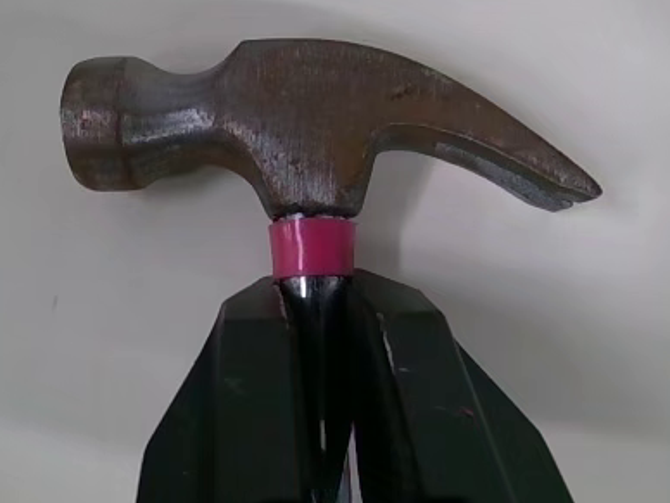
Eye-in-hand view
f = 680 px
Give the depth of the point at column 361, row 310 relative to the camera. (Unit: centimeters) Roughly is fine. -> around 9 cm
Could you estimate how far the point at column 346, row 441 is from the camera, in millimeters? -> around 95 mm
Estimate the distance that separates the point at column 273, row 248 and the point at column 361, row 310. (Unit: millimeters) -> around 18 mm
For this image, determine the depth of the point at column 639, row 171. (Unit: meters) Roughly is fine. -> around 0.11 m
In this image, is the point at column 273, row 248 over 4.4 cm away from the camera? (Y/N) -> Y
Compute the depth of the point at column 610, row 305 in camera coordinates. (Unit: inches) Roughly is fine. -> around 4 in
